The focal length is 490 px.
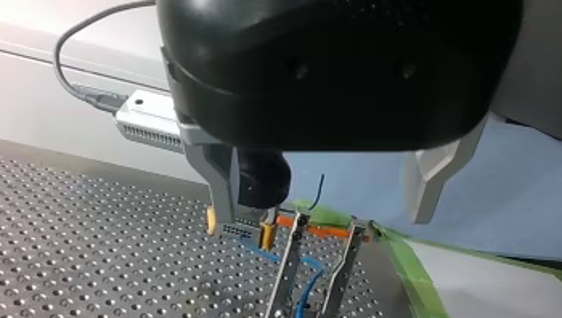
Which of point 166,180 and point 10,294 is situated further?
point 166,180

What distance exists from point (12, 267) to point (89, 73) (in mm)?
765

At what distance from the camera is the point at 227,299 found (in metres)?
0.42

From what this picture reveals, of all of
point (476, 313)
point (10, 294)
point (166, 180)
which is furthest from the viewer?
point (166, 180)

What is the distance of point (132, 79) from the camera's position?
1.09 meters

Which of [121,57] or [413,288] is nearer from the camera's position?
[413,288]

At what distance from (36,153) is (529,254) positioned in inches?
28.42

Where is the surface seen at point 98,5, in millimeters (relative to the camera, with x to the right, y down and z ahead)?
(-414, -348, 1142)

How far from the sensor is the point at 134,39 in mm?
1212

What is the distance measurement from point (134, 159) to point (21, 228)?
0.68m

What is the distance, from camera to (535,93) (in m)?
1.13

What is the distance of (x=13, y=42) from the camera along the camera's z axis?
1.07m

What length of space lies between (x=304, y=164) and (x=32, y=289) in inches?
21.53

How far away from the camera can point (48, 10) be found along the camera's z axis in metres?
1.12

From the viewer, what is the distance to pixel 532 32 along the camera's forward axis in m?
1.11

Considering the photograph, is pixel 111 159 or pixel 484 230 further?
pixel 111 159

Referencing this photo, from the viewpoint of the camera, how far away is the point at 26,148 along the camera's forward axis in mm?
641

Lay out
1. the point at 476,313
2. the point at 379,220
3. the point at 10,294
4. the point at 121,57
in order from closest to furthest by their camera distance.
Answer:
the point at 10,294 < the point at 476,313 < the point at 379,220 < the point at 121,57

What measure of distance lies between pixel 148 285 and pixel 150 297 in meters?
0.02

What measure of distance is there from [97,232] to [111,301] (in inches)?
4.50

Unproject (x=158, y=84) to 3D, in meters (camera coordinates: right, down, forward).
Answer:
(-0.271, -0.164, 1.093)

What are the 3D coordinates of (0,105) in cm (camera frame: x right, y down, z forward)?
(-60.4, -11.5, 107.2)

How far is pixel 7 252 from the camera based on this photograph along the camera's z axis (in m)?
0.41
